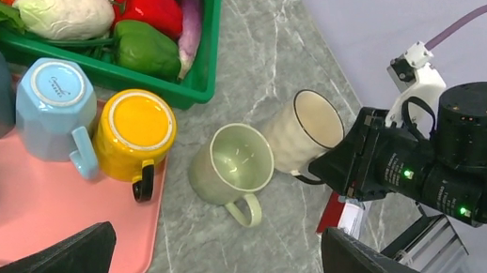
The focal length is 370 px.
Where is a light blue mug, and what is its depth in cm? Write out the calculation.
Location: (55, 102)
Edges: (16, 120), (95, 117)
Size in pixels = √((95 - 16)² + (120 - 117)²) = 79 px
Real size ≈ 7.7 cm
Depth = focal length · real size / size in pixels = 370 · 7.7 / 79 = 36.1 cm
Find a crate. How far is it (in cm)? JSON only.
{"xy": [20, 50], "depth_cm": 39.5}
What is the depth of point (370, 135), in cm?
37.7
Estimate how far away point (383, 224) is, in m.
0.646
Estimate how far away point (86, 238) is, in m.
0.124
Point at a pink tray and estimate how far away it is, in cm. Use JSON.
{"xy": [45, 200], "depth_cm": 41.6}
